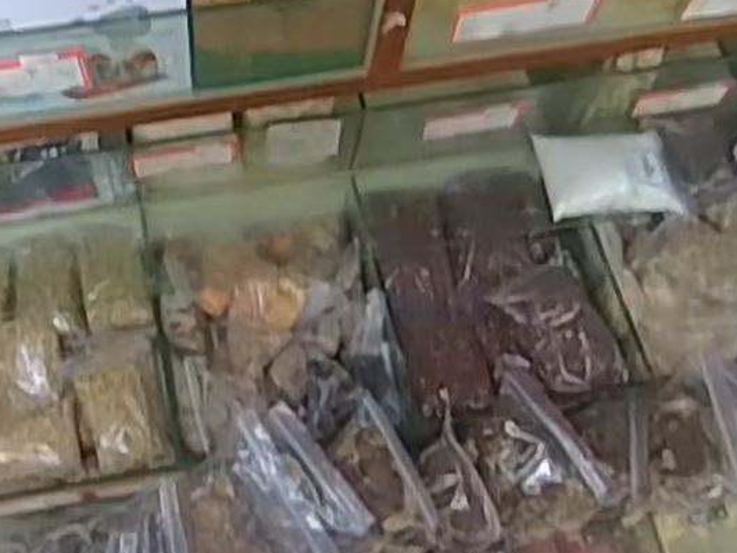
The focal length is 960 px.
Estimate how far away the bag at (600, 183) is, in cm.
86.0
